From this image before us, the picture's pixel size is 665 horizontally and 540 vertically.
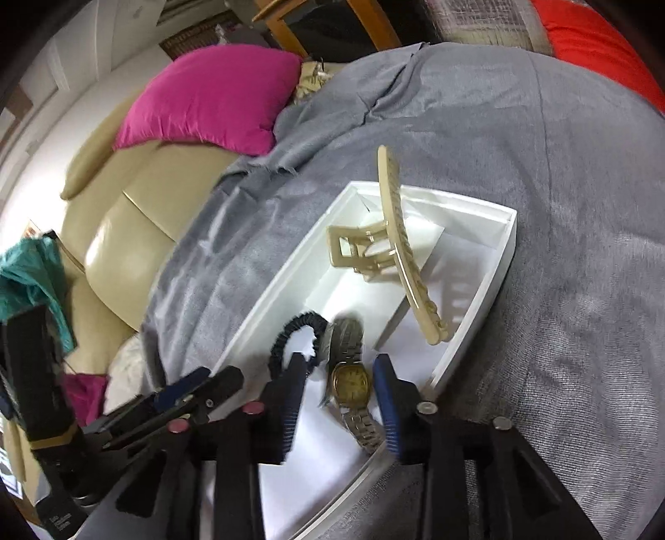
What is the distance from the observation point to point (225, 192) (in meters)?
0.431

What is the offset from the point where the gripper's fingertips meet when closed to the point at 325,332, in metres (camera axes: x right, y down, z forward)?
(-0.009, -0.009, 0.047)

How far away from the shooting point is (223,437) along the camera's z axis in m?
0.063

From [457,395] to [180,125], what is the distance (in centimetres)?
56.0

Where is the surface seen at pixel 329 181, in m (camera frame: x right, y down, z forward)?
(-0.009, -0.140, 0.301)

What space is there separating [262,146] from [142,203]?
282mm

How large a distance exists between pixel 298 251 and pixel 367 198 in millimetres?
71

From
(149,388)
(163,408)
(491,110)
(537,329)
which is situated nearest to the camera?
(537,329)

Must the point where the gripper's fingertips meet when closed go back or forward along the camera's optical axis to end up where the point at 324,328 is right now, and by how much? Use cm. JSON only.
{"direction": "forward", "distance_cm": 5.3}

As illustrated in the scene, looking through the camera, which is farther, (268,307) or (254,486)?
(268,307)

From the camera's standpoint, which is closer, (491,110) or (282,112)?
(491,110)

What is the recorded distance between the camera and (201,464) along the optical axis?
61 millimetres

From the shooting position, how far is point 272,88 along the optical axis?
40.0cm

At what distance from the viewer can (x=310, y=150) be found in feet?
1.255

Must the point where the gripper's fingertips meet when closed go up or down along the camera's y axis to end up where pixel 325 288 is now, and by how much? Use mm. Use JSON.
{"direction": "up", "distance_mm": 40}

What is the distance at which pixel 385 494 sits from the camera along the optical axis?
0.103 m

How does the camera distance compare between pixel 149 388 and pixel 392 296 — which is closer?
pixel 392 296

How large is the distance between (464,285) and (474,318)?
52 mm

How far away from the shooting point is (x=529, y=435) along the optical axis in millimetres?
88

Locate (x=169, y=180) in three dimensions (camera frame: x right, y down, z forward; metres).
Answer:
(-0.346, -0.233, 0.408)

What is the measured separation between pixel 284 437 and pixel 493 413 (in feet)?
0.340

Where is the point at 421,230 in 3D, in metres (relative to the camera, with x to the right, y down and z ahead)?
(0.063, -0.047, 0.180)

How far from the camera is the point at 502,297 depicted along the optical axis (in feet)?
0.412

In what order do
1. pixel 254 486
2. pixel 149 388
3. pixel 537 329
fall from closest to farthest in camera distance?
pixel 254 486
pixel 537 329
pixel 149 388

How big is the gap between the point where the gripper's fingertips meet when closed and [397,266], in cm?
6.1

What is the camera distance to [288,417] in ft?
0.263

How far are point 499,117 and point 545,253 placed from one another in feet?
0.799
